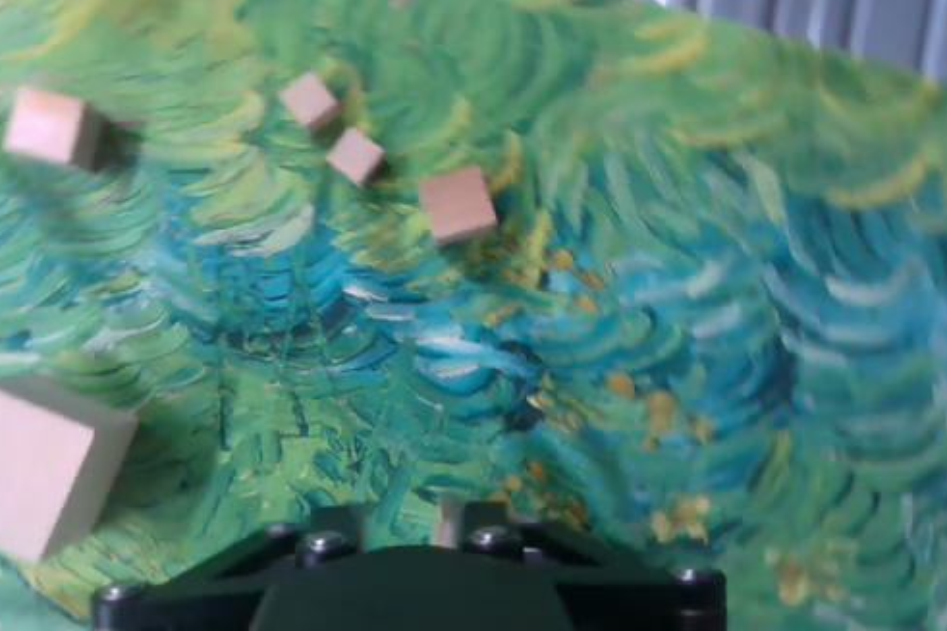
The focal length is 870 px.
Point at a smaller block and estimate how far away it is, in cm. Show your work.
Location: (355, 157)
Edge pixels: (336, 142), (374, 171)
Span in pixels = sqrt((374 - 336)^2 + (171 - 142)^2) = 48 px
Physical span: about 2.3 cm
Distance from the camera = focal length * physical span / span in pixels = 870 * 2.3 / 48 = 41.7 cm
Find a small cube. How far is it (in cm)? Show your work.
Location: (454, 195)
Edge pixels: (448, 174), (468, 239)
Span in pixels = sqrt((468 - 448)^2 + (239 - 174)^2) = 68 px
Physical span: about 3.1 cm
Distance from the camera = focal length * physical span / span in pixels = 870 * 3.1 / 68 = 39.7 cm
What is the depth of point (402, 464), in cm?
42.1
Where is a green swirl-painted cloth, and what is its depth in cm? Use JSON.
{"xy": [712, 363], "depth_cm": 42.7}
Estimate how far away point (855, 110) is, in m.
0.437
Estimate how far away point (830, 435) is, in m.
0.426
